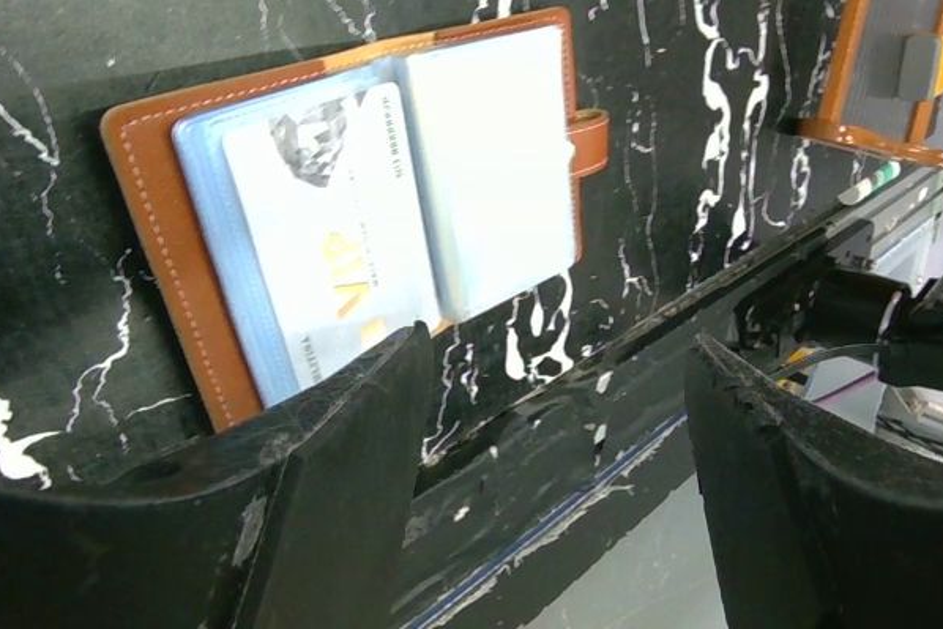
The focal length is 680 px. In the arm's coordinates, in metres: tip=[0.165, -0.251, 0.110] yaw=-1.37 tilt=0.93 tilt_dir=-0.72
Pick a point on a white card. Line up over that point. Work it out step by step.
White card: pixel (335, 251)
Where the gripper would land: (353, 249)
Error right in the picture ~ -0.007 m
Error up in the picture ~ 0.001 m
Picture right, in the arm's axes = (cos(yaw), sin(yaw)) = (cos(-1.37), sin(-1.37)) = (0.199, -0.980)
Picture up, in the arm's axes = (-sin(yaw), cos(yaw)) = (0.980, 0.199)
Move = error right * picture right + error up * picture up = -0.007 * (0.199, -0.980) + 0.001 * (0.980, 0.199) = (0.000, 0.007) m
Goal = tip + move = (0.165, -0.251) + (0.000, 0.007) = (0.165, -0.244) m
Distance to move = sqrt(0.000**2 + 0.007**2) = 0.007 m
Lined up before moving (within 0.02 m)? 0.007 < 0.02, so yes
